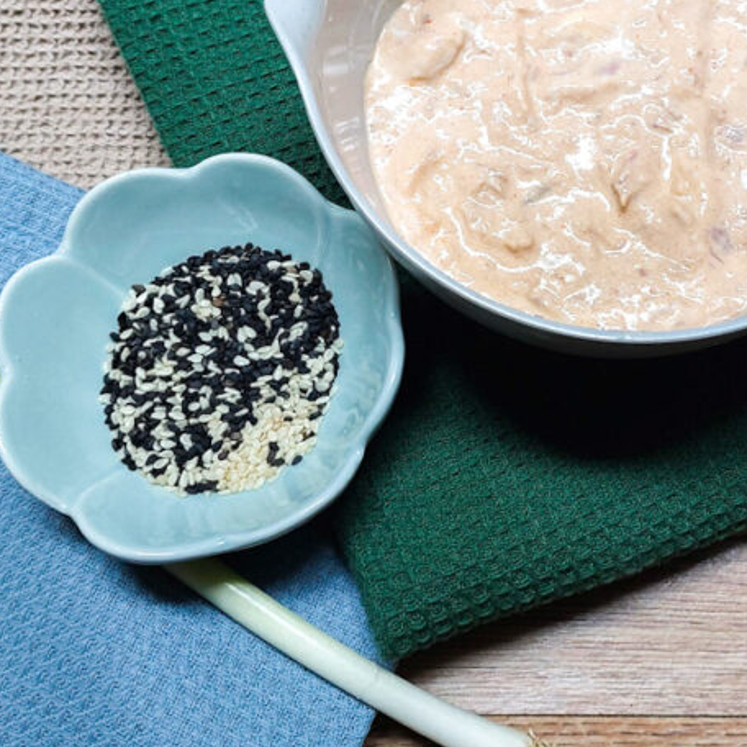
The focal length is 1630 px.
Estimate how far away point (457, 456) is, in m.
0.434
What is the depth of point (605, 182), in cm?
42.7
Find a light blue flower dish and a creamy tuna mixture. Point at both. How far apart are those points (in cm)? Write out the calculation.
Light blue flower dish: pixel (84, 320), depth ~ 43.7 cm
Creamy tuna mixture: pixel (611, 120), depth ~ 43.2 cm
Offset in the image plane ~ 15.0 cm
Depth offset = 43.7 - 43.2 = 0.5 cm
Distance = sqrt(offset in the image plane**2 + depth offset**2) = sqrt(15.0**2 + 0.5**2) = 15.0 cm
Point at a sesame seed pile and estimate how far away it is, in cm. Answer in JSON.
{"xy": [221, 369], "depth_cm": 43.4}
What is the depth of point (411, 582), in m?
0.424
